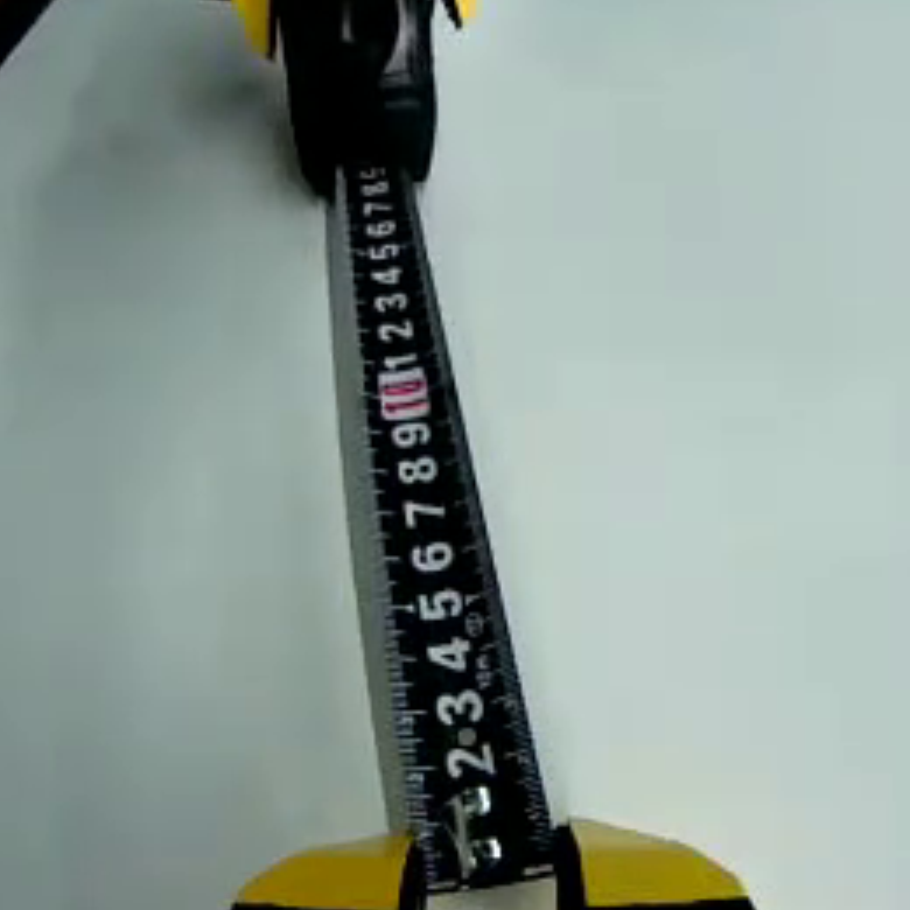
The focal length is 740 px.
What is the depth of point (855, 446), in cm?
17.2
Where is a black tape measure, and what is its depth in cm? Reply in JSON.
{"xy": [453, 701], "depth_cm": 12.8}
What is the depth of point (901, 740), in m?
0.133
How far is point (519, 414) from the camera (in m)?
0.175
